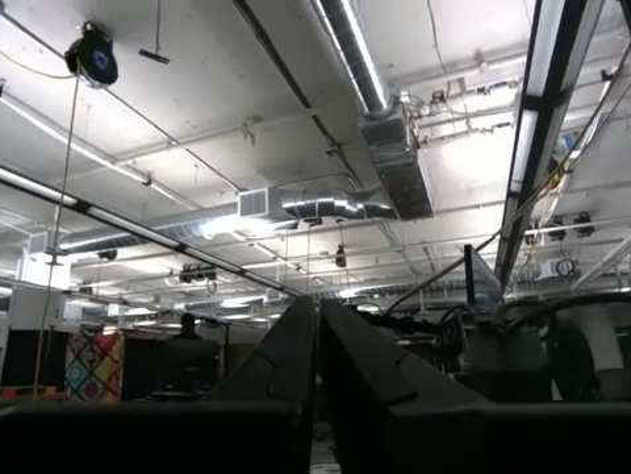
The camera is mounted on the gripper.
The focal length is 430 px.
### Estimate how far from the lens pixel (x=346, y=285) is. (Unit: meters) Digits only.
5.82

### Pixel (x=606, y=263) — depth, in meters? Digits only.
5.16

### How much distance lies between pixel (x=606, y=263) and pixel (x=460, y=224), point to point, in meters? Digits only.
1.73

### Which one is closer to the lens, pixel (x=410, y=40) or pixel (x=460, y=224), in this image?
pixel (x=410, y=40)

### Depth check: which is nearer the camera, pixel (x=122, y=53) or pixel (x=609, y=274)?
pixel (x=122, y=53)

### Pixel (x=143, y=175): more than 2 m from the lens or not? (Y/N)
Y.

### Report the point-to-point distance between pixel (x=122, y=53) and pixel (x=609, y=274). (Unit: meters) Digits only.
5.72

